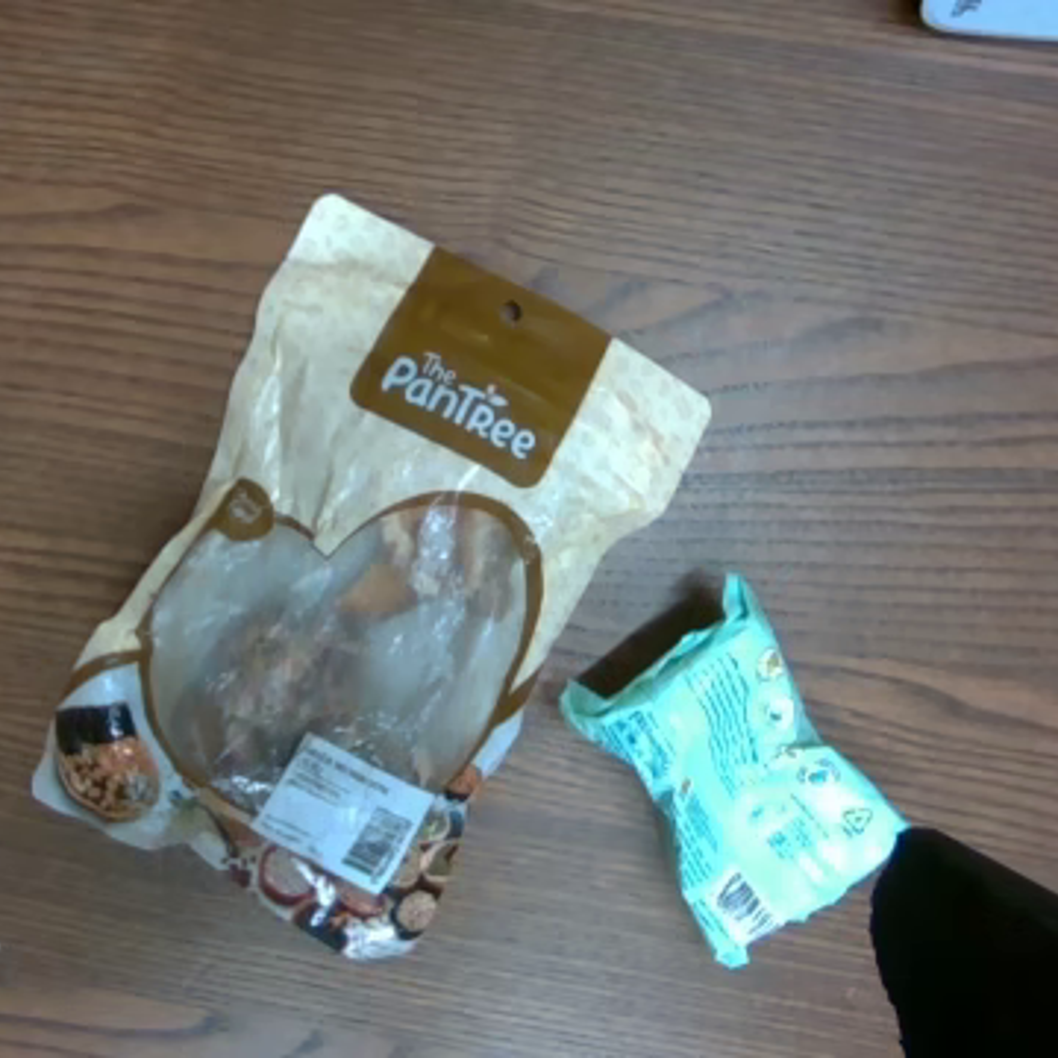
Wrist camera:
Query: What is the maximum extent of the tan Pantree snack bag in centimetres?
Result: approx. 21.6 centimetres
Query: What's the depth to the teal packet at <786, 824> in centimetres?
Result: approx. 31.1 centimetres
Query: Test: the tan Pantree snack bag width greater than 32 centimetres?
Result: no
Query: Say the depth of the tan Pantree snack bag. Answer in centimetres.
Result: approx. 30.5 centimetres
